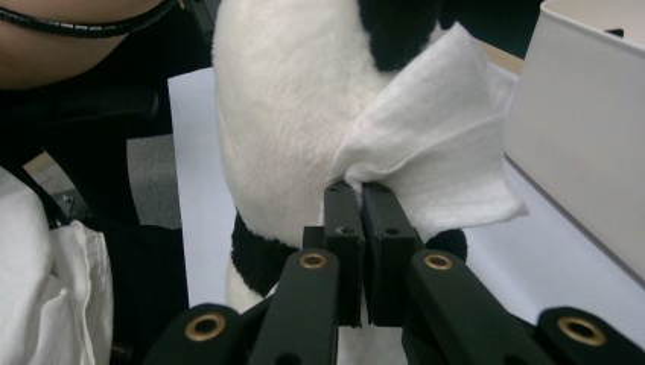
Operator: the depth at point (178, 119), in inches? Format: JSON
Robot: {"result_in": 18.6}
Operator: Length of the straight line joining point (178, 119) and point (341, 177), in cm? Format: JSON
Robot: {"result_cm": 42.3}
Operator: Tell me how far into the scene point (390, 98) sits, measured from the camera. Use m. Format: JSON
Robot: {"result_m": 0.100}
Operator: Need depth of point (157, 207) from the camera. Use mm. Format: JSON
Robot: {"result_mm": 1325}
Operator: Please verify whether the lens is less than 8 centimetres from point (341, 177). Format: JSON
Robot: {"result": false}
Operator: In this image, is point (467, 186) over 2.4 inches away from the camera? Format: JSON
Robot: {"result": true}
